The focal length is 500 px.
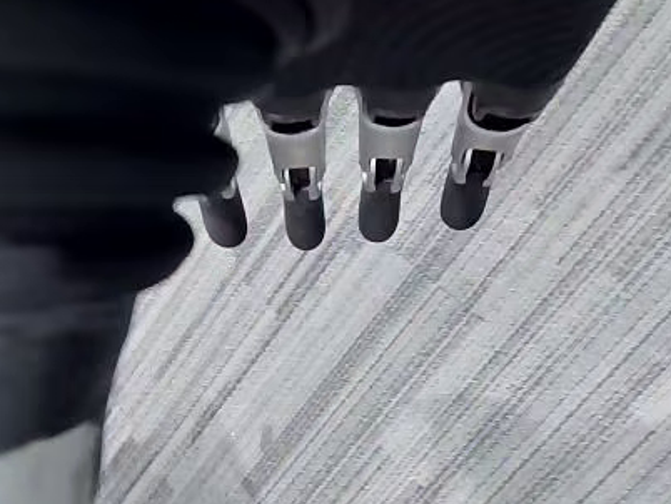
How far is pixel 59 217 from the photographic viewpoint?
2.02 inches

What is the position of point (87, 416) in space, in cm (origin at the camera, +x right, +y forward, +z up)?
(-3.3, 6.3, -2.2)

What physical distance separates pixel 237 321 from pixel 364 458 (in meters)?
0.280

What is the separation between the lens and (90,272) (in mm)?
54

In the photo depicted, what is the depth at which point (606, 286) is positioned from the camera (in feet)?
1.912

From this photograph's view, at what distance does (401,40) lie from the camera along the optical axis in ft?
0.267

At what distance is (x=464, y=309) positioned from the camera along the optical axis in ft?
2.084

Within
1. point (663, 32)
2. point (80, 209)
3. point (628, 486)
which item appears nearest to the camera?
point (80, 209)

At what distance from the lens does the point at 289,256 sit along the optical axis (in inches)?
29.62

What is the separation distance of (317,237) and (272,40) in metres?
0.126

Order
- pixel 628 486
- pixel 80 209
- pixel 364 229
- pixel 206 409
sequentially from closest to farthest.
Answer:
pixel 80 209 → pixel 364 229 → pixel 628 486 → pixel 206 409

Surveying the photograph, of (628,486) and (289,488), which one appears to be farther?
(289,488)

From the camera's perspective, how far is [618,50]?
2.097ft

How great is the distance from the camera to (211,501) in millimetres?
706

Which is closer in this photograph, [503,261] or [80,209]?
[80,209]

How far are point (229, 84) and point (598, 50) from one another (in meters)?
0.697

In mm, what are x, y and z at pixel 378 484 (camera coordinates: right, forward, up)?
(55, 620, -298)

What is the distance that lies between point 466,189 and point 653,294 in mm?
508

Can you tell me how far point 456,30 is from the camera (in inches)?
3.14

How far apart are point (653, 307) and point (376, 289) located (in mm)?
307

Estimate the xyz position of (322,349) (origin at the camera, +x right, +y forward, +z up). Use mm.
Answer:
(-18, 696, -137)

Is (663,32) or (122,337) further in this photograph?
(663,32)

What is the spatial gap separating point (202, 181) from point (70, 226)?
1.7 cm
